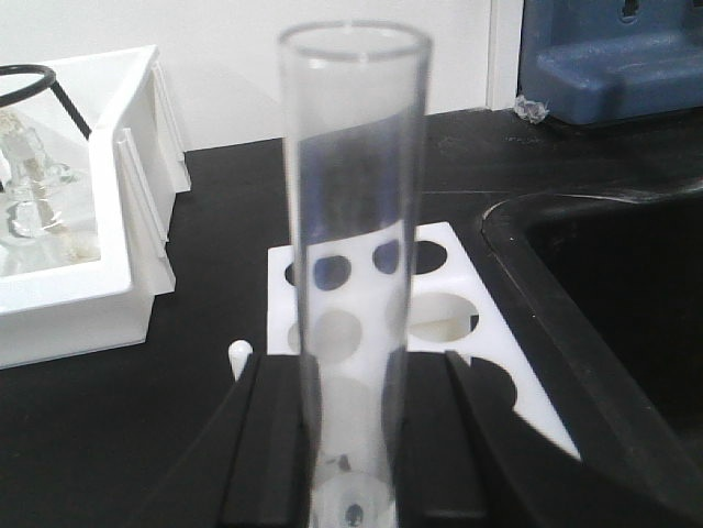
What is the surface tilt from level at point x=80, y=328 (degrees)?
About 80 degrees.

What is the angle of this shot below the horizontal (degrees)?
About 36 degrees.

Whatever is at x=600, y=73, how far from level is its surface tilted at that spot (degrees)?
About 2 degrees.

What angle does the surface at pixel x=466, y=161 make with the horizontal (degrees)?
About 0 degrees.

